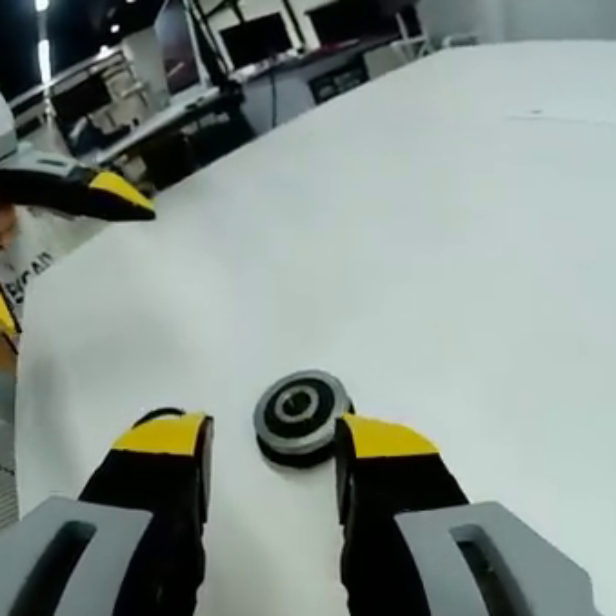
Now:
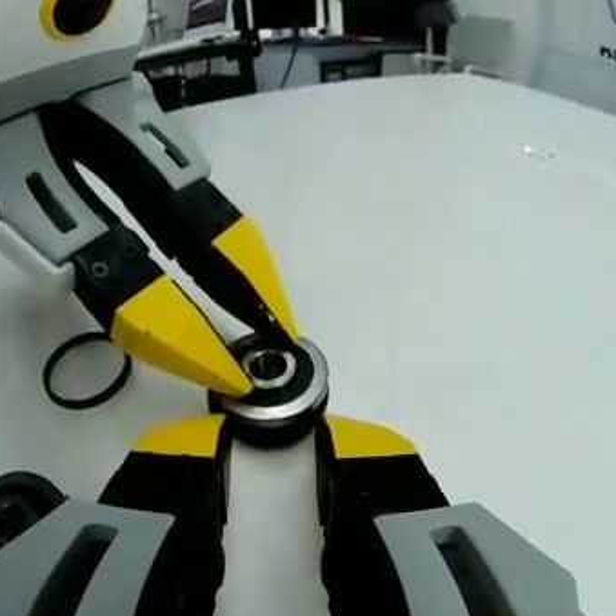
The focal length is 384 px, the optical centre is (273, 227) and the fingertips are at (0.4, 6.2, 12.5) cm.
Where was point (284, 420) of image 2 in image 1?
[312, 447]
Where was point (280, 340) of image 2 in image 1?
[305, 378]
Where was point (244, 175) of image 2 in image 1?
[255, 226]
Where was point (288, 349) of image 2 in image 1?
[311, 385]
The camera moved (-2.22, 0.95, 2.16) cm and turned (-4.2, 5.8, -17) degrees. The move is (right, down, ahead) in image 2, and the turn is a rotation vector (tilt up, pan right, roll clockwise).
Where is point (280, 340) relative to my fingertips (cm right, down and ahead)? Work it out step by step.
Same point in image 1: (305, 378)
Lens distortion: small
With the camera's turn undone = (305, 378) rotated by (4.2, -5.8, 17) degrees = (226, 344)
Disparity in x = 226 - 280 = -54 px
Pixels from centre = 226 - 273 = -47 px
Depth = (focal length * move right - pixels from centre * move ahead) / disparity = (384 * (-2.22) - (-47) * 2.16) / (-54) = (-852.48 - (-101.52)) / (-54) = -750.96 / (-54) = 13.9 cm
Right of the camera = (x - centre x) * depth / focal length = (280 - 273) * 13.9 / 384 = 0.3 cm
Down from the camera = (y - centre y) * depth / focal length = (340 - 227) * 13.9 / 384 = 4.1 cm
From the fingertips = (right, down, depth) - fingertips = (0.3, 4.1, 13.9) - (0.4, 6.2, 12.5) = (-0.1, -2.1, 1.4) cm
Between the fingers? no
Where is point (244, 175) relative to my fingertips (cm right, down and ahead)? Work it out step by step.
Same point in image 1: (255, 226)
Lens distortion: small
With the camera's turn undone = (255, 226) rotated by (4.2, -5.8, 17) degrees = (221, 187)
Disparity in x = 221 - 244 = -23 px
Pixels from centre = 221 - 273 = -52 px
Depth = (focal length * move right - pixels from centre * move ahead) / disparity = (384 * (-2.22) - (-52) * 2.16) / (-23) = (-852.48 - (-112.32)) / (-23) = -740.16 / (-23) = 32.2 cm
Right of the camera = (x - centre x) * depth / focal length = (244 - 273) * 32.2 / 384 = -2.4 cm
Down from the camera = (y - centre y) * depth / focal length = (175 - 227) * 32.2 / 384 = -4.4 cm
From the fingertips = (right, down, depth) - fingertips = (-2.4, -4.4, 32.2) - (0.4, 6.2, 12.5) = (-2.8, -10.6, 19.7) cm
Between the fingers? no
